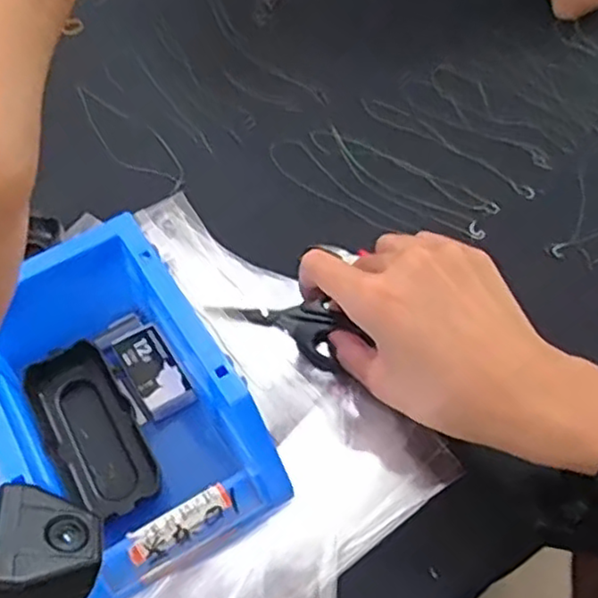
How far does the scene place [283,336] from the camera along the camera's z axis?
0.445 m

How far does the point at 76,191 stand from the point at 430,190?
27.7 cm

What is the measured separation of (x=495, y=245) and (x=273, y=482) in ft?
0.846

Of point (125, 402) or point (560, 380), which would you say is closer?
point (560, 380)

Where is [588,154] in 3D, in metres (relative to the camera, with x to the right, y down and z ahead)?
(0.221, -0.110, 0.544)

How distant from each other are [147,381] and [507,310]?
210 millimetres

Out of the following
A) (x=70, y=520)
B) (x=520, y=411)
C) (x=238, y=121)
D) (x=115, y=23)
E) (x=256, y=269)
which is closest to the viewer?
(x=70, y=520)

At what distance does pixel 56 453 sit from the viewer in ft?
1.220

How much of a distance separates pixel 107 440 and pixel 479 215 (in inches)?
12.22

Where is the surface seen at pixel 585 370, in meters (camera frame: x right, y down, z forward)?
(0.141, 0.036, 0.343)

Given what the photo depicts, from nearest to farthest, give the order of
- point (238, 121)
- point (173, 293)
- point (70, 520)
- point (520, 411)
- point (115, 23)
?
point (70, 520) → point (520, 411) → point (173, 293) → point (238, 121) → point (115, 23)

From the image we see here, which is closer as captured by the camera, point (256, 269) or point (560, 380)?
point (560, 380)

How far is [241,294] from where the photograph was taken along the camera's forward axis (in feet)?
1.515

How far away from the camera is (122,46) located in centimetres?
61.4

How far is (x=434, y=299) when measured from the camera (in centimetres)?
33.9

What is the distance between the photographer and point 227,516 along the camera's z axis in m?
0.341

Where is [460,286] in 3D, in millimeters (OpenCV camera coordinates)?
(80, -6, 346)

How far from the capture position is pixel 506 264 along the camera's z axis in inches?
19.69

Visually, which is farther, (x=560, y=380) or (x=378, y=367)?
(x=378, y=367)

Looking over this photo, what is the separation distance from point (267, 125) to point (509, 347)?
30.0 cm

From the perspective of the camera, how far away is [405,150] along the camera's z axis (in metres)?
0.546

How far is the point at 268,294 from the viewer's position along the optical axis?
45.8cm

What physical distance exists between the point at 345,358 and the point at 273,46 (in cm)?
34.8
